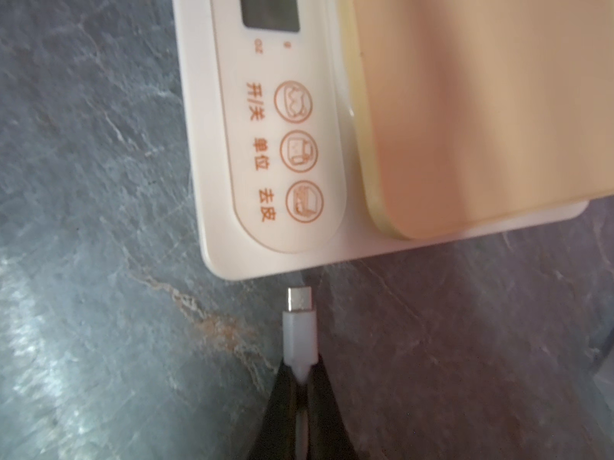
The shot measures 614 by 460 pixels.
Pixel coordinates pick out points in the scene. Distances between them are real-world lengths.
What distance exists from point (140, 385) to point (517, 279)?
0.172 m

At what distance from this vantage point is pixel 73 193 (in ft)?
0.248

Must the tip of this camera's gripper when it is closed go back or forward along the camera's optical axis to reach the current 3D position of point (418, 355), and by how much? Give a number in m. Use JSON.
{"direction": "forward", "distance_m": 0.021}

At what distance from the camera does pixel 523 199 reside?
0.090 metres

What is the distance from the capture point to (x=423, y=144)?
0.255 feet

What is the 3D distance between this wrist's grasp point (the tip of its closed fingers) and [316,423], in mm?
29

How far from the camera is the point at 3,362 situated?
7.0 centimetres

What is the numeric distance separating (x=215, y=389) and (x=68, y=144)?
0.288 ft

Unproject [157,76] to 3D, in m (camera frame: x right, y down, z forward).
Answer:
(-0.050, -0.048, 0.083)

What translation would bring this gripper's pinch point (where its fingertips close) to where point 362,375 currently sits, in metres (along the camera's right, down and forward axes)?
(0.027, 0.007, 0.012)

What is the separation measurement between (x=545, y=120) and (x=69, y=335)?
170 millimetres

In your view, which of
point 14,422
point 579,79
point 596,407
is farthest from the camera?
point 596,407

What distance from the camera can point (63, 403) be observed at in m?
0.075

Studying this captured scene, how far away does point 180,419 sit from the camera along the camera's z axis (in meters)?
0.085

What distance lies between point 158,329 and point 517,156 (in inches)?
5.14

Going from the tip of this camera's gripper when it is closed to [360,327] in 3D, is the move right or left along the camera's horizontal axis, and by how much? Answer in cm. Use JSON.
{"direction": "right", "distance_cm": 2.6}

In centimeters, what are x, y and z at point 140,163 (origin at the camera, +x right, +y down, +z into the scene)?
(-5.5, -2.0, 8.1)

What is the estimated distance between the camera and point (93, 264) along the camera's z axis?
0.077 metres

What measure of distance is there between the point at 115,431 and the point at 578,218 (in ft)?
0.773

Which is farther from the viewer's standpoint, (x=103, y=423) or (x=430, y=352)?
(x=430, y=352)

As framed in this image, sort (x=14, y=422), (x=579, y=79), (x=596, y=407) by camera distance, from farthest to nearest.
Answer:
(x=596, y=407)
(x=579, y=79)
(x=14, y=422)

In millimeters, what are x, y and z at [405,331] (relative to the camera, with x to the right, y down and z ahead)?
(42, 41, 115)

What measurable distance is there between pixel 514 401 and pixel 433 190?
0.415 feet

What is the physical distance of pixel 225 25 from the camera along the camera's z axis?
0.073 metres

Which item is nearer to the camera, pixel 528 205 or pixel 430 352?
pixel 528 205

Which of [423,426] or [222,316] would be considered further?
[423,426]

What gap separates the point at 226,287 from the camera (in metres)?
0.090
